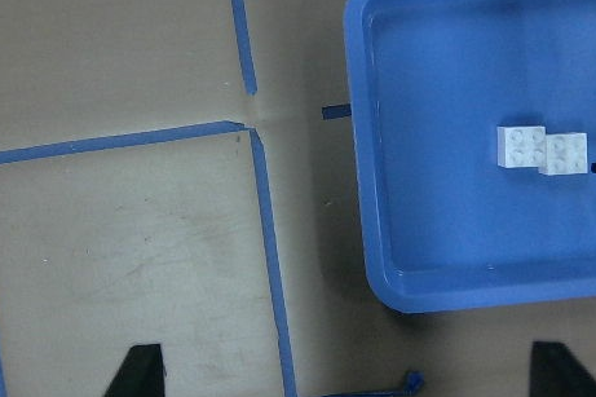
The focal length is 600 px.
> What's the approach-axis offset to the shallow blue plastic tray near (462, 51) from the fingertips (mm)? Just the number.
342
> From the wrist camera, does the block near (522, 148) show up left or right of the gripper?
right
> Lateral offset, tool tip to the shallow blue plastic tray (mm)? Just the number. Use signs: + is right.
114
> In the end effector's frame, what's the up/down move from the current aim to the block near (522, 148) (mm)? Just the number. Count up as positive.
11
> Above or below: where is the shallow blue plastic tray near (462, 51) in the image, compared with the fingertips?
above
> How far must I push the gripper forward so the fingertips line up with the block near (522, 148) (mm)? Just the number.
318
